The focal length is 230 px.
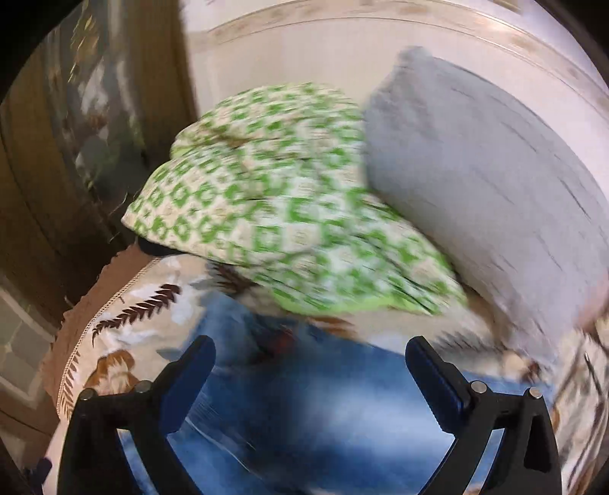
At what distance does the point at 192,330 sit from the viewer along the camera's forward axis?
0.324 metres

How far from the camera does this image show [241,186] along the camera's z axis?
379 millimetres

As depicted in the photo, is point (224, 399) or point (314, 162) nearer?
point (224, 399)

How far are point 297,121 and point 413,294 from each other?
363 millimetres

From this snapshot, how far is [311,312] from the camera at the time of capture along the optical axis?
0.339 metres

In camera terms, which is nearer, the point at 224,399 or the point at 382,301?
the point at 224,399

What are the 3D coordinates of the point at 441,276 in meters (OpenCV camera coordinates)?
(0.206, 0.012, 0.322)

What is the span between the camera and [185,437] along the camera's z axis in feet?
0.647

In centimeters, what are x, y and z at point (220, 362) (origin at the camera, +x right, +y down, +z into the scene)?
(-11.0, 11.8, 26.2)

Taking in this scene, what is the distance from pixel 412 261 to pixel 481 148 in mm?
217

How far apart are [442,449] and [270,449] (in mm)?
209

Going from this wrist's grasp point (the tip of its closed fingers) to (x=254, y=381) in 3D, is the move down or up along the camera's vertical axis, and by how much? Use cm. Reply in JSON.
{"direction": "down", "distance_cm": 9.8}

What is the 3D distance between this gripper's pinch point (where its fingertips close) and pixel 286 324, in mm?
190

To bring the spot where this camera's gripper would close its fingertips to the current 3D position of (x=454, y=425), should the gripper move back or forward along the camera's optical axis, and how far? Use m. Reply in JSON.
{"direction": "back", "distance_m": 0.074}

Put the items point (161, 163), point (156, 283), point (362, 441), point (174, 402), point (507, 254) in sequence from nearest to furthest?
point (174, 402) → point (362, 441) → point (507, 254) → point (156, 283) → point (161, 163)

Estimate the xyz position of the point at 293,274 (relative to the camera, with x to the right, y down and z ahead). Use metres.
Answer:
(-0.023, 0.009, 0.357)

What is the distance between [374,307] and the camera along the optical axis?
0.347 metres

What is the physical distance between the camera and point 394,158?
32.0cm

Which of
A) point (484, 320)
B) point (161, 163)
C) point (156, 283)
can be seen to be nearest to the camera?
point (484, 320)

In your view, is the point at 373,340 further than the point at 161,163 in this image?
No

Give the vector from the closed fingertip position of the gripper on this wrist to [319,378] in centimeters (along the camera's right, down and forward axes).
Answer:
(1.2, 9.1, 12.1)

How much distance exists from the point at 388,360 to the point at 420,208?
218mm

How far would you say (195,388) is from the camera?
8.1 centimetres

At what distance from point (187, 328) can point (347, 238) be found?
28.3 centimetres

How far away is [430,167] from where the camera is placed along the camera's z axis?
289 millimetres

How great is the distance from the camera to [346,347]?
271mm

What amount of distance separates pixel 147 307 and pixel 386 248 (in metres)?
0.429
